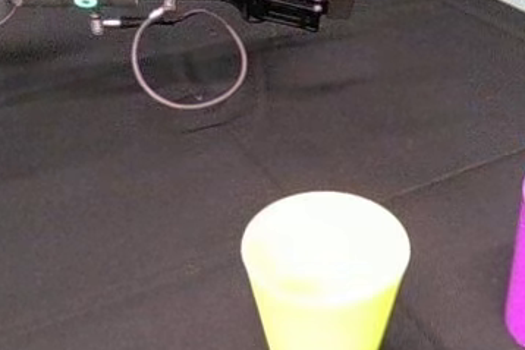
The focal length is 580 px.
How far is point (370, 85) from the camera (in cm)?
48.3
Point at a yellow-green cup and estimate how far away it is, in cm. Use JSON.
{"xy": [326, 255], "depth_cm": 25.1}
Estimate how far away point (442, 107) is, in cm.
45.3
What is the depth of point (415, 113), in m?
0.449
